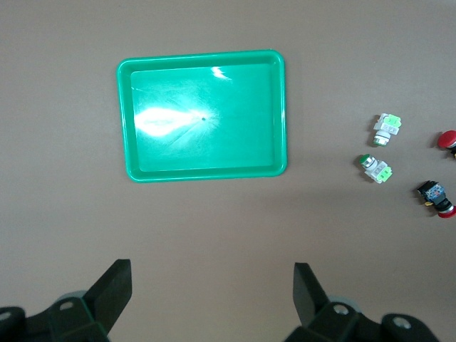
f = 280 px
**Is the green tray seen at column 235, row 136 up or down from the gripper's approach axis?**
It's up.

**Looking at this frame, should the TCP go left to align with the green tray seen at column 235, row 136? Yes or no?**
No.

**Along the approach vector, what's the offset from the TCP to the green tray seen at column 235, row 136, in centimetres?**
43.6 cm ahead.

